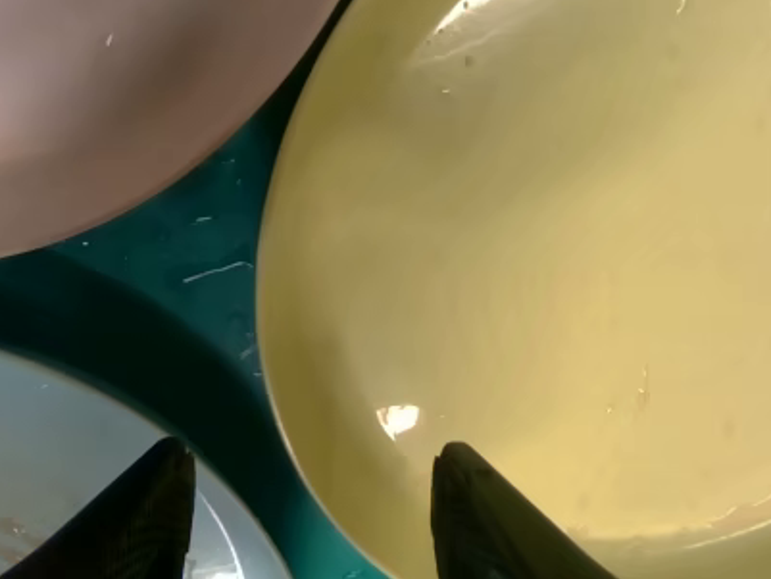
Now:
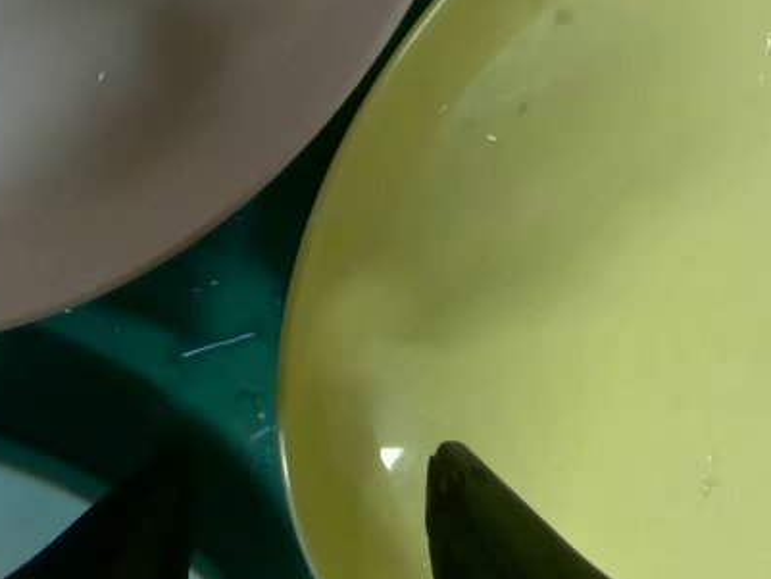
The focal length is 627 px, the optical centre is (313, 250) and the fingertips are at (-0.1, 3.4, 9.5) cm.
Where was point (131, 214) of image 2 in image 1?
[133, 154]
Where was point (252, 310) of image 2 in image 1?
[242, 241]
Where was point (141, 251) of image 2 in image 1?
[141, 182]
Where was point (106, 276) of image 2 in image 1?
[110, 205]
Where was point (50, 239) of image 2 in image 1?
[67, 176]
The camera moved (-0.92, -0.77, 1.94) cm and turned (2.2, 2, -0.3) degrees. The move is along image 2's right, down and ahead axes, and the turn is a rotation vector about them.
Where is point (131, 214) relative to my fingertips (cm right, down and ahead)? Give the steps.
Same point in image 1: (133, 154)
Lens distortion: small
Corrected for the turn = (133, 154) rotated by (-2.2, -2, 0.3) degrees = (111, 177)
Parallax in y = 177 - 214 = -37 px
Pixels from centre = 177 - 250 = -73 px
Depth = (focal length · move down - pixels from centre · move ahead) / parallax = (627 · (-0.77) - (-73) · 1.94) / (-37) = (-482.79 - (-141.62)) / (-37) = -341.17 / (-37) = 9.2 cm
Right of the camera = (x - centre x) · depth / focal length = (131 - 313) · 9.2 / 627 = -2.7 cm
Down from the camera = (y - centre y) · depth / focal length = (214 - 250) · 9.2 / 627 = -0.5 cm
Offset = (right, down, depth) - fingertips = (-2.7, -0.5, 9.2) - (-0.1, 3.4, 9.5) = (-2.6, -3.9, -0.3) cm
Is that point where the fingertips would close? no
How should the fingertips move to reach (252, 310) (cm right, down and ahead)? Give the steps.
Same point in image 1: (242, 241)
Lens distortion: small
Corrected for the turn = (242, 241) rotated by (-2.2, -2, 0.3) degrees = (220, 265)
Parallax in y = 265 - 310 = -45 px
Pixels from centre = 265 - 250 = 15 px
Depth = (focal length · move down - pixels from centre · move ahead) / parallax = (627 · (-0.77) - 15 · 1.94) / (-45) = (-482.79 - 29.1) / (-45) = -511.89 / (-45) = 11.4 cm
Right of the camera = (x - centre x) · depth / focal length = (252 - 313) · 11.4 / 627 = -1.1 cm
Down from the camera = (y - centre y) · depth / focal length = (310 - 250) · 11.4 / 627 = 1.1 cm
Offset = (right, down, depth) - fingertips = (-1.1, 1.1, 11.4) - (-0.1, 3.4, 9.5) = (-1.0, -2.3, 1.9) cm
Is that point where the fingertips would close? no
